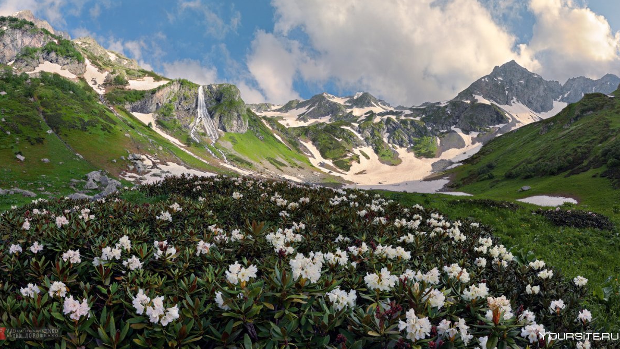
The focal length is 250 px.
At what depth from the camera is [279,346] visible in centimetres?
318

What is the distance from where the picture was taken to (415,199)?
73.8 ft

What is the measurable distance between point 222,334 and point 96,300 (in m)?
2.50

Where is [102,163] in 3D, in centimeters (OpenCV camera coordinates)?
(-4081, -209, 4908)

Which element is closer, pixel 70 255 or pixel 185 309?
pixel 185 309

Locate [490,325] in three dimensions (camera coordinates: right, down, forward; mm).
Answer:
(2549, 2142, 3523)

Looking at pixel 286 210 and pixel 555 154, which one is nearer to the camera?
pixel 286 210

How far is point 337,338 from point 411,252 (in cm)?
433

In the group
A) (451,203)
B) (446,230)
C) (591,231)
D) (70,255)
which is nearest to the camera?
(70,255)

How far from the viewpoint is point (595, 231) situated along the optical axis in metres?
13.0

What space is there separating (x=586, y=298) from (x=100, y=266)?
36.7 ft

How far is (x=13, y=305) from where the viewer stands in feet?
11.4

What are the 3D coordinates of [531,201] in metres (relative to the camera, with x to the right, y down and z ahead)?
(40.43, 4.91, 45.56)

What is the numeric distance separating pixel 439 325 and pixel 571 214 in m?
19.3

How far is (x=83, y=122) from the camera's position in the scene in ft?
207

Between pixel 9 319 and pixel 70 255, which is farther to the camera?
pixel 70 255

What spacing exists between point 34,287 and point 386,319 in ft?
17.5

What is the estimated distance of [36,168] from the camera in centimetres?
3758

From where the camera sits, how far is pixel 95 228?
21.1 feet

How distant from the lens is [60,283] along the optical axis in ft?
12.4

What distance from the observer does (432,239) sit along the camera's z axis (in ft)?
25.7

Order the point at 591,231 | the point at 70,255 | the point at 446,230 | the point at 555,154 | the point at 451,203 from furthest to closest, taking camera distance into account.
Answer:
the point at 555,154, the point at 451,203, the point at 591,231, the point at 446,230, the point at 70,255

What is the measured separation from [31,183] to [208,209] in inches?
1487
